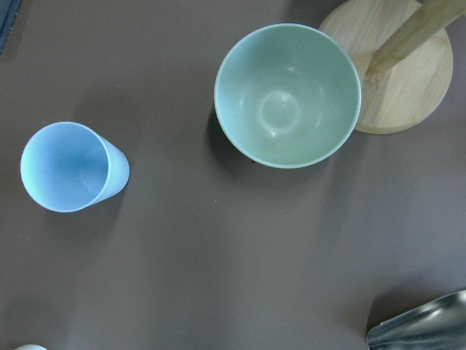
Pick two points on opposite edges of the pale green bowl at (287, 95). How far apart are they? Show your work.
Actual size ~ 13.4 cm
Edge pixels: (236, 44), (339, 147)
Apparent size = sqrt((339 - 236)**2 + (147 - 44)**2) = 146 px
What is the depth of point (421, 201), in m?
0.358
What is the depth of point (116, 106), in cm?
37.0
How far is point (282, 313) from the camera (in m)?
0.356
